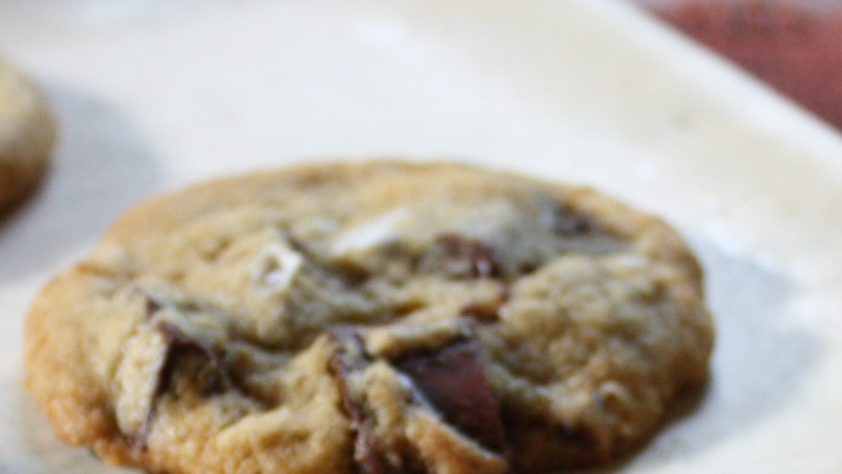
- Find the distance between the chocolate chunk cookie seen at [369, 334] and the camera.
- It's 31.4 cm away.
